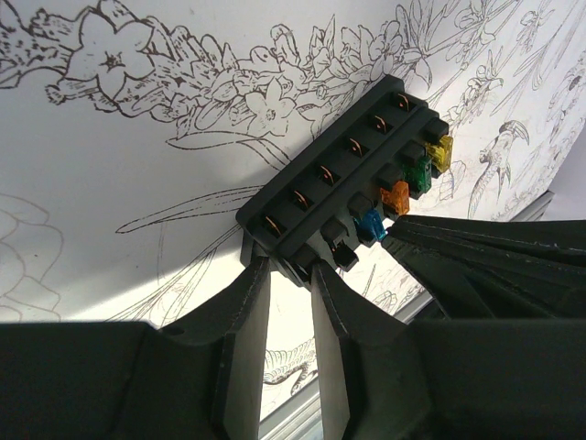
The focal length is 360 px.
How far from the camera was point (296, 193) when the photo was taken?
14.2cm

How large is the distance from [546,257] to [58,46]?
14.2cm

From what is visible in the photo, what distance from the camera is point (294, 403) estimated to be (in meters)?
0.307

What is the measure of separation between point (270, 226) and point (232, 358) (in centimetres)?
7.5

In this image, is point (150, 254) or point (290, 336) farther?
point (290, 336)

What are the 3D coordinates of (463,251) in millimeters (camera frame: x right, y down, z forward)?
(58, 10, 122)

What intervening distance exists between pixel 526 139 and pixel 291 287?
0.302 meters

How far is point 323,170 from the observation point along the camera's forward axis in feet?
0.474

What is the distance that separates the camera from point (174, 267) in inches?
5.37

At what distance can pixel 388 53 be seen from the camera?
0.152m

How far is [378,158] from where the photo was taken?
0.145 m

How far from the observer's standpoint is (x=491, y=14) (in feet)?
0.620

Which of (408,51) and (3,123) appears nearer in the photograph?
(3,123)

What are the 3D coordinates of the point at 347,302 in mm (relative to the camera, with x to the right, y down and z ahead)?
(14, 21, 94)

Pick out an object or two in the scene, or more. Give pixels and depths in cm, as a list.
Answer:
- fuse box (348, 179): 14.3 cm

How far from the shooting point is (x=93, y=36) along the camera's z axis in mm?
82

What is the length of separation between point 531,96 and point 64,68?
0.338 metres

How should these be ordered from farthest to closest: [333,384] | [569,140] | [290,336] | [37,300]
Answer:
[569,140] > [290,336] > [37,300] > [333,384]
